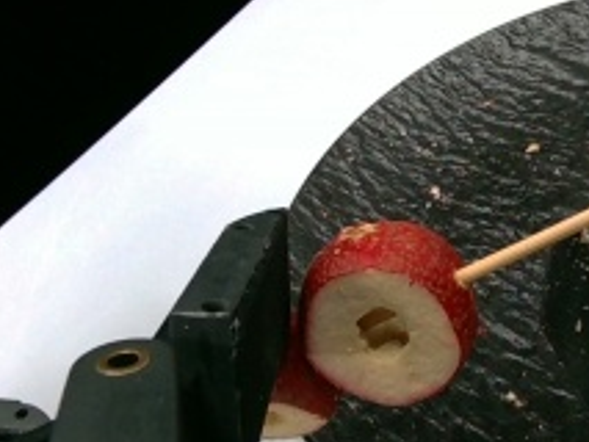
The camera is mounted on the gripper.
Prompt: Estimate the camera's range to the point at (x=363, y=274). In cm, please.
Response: The camera is 9.0 cm from the point at (x=363, y=274).

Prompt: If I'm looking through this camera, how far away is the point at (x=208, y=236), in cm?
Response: About 31.7 cm.

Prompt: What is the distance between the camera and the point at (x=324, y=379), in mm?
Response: 106 mm.

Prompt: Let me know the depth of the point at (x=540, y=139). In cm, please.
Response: 20.9 cm.

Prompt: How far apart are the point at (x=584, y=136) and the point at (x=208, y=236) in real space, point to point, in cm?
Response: I get 19.0 cm.

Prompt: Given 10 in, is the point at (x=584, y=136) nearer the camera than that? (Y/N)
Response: Y

